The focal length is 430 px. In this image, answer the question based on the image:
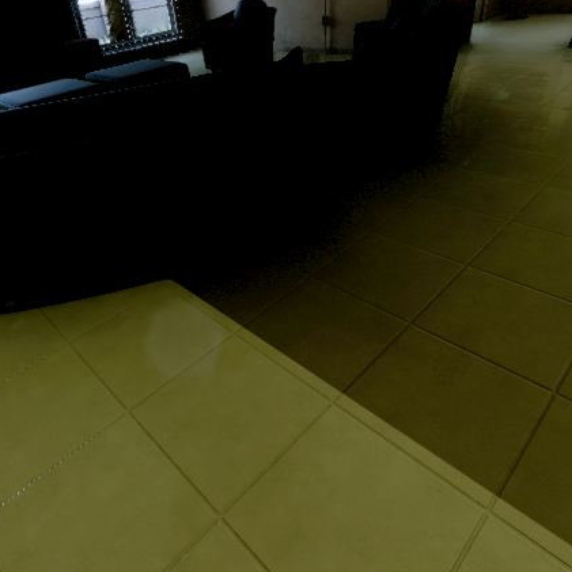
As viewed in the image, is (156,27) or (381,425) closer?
(381,425)

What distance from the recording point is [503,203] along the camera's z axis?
252 cm

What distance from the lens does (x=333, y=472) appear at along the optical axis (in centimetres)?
134

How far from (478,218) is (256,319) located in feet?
4.51

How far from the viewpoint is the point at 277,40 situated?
273 inches

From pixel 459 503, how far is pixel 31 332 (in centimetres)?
173

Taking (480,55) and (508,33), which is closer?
(480,55)

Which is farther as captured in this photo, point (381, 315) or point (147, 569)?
point (381, 315)

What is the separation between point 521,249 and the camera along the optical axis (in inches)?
85.2

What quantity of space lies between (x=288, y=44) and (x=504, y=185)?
550 centimetres

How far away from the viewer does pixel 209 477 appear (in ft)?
4.38

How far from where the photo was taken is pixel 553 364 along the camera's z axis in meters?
1.62

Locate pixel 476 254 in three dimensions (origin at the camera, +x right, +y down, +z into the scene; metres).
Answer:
(0.89, -0.16, 2.15)

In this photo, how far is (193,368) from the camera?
166 cm

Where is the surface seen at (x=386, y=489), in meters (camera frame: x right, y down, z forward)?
(0.27, 0.56, 1.30)

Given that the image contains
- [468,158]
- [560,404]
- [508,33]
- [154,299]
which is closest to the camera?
[560,404]

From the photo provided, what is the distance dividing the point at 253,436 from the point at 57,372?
2.75 feet

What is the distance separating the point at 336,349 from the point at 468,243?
98 centimetres

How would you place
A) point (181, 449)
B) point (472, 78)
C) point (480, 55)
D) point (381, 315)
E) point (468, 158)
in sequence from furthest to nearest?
point (480, 55)
point (472, 78)
point (468, 158)
point (381, 315)
point (181, 449)

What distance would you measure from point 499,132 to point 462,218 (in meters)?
1.41

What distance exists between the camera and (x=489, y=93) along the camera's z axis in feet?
13.7

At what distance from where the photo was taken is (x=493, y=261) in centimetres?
210

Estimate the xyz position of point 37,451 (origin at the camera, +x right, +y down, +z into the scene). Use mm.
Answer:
(-821, 540, 1410)
